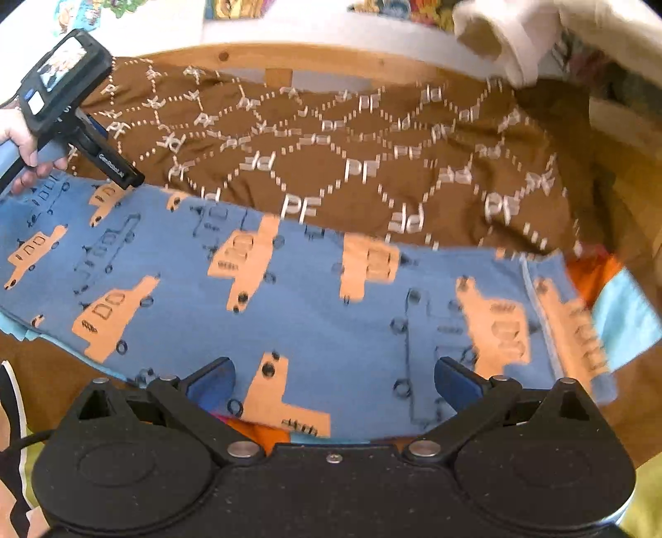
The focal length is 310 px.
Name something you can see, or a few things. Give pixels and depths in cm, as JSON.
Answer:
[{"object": "brown blanket", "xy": [372, 157], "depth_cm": 29.9}, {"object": "wooden bed rail", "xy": [314, 62], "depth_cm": 43.3}]

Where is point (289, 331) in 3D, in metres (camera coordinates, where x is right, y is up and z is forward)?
(-0.026, -0.026, 0.178)

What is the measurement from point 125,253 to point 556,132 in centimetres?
49.4

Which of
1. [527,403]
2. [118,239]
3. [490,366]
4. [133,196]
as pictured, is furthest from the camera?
[133,196]

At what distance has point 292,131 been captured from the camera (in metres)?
0.38

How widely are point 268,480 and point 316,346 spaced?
12.5 centimetres

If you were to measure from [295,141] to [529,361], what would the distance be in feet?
1.00

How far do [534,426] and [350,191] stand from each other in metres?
0.25

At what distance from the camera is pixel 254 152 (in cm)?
29.9

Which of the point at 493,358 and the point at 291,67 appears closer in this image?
the point at 493,358

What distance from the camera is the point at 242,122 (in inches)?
15.84

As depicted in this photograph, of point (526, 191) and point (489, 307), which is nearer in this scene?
point (489, 307)

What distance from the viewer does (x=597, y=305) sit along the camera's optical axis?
15.6 cm

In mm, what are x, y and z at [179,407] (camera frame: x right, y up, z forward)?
(-40, -32, 70)

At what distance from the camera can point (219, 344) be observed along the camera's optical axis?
0.16 m

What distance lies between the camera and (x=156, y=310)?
0.579ft

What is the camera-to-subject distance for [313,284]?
20.7 cm

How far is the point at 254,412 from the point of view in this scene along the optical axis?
0.14 meters
